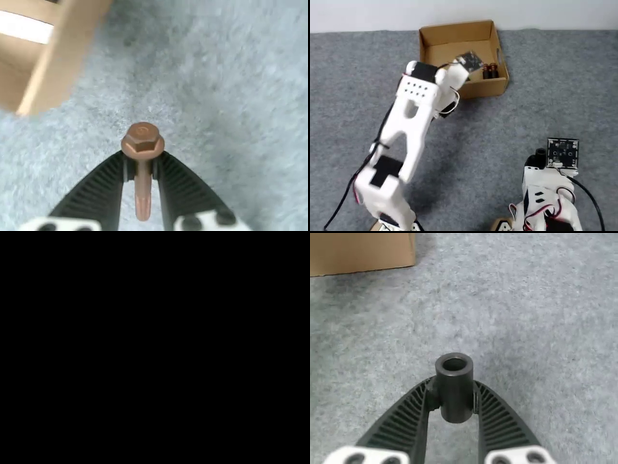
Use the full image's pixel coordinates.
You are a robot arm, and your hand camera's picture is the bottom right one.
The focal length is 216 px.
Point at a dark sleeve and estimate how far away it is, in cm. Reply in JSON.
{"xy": [454, 384], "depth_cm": 11.2}
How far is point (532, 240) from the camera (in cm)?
35.5
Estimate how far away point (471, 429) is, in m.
0.223
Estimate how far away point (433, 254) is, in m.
0.317
